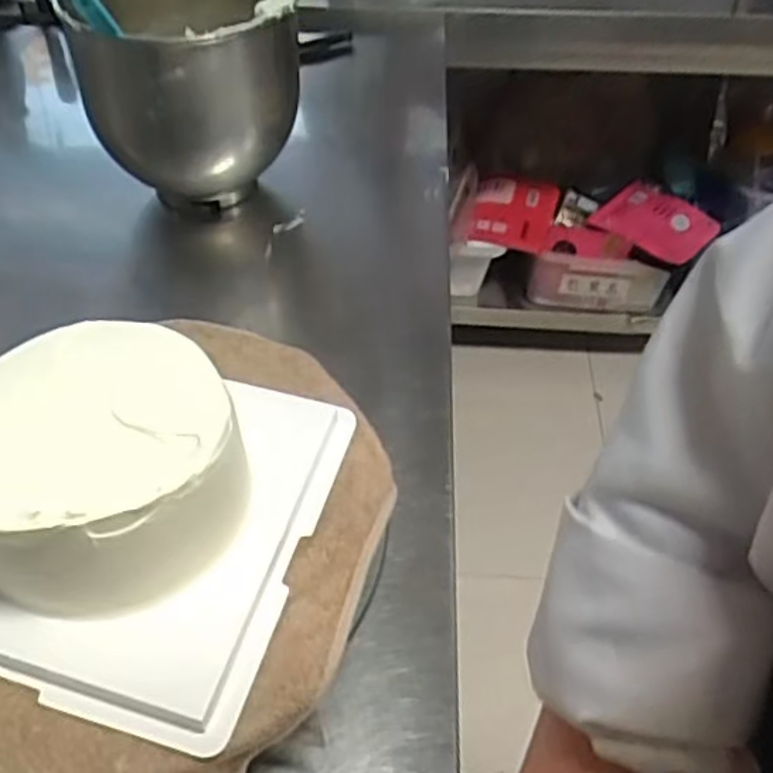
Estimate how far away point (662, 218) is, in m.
1.573
